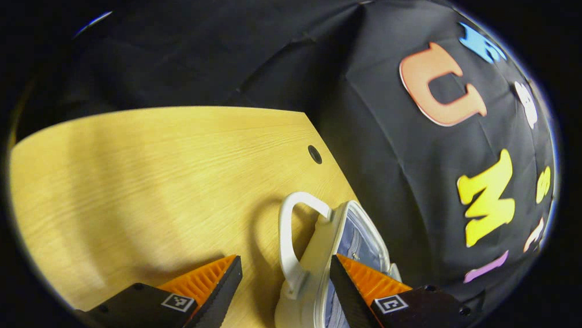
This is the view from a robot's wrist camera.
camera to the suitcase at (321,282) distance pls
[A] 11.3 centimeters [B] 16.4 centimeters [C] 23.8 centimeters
[A]
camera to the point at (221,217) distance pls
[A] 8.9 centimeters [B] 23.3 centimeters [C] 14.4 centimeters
[C]
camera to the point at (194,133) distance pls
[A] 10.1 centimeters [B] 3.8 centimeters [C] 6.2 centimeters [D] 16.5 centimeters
[D]
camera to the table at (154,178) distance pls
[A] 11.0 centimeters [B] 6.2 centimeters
[A]
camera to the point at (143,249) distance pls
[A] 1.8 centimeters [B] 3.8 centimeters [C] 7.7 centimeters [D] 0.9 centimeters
[C]
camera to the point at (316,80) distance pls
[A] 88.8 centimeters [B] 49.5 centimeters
[B]
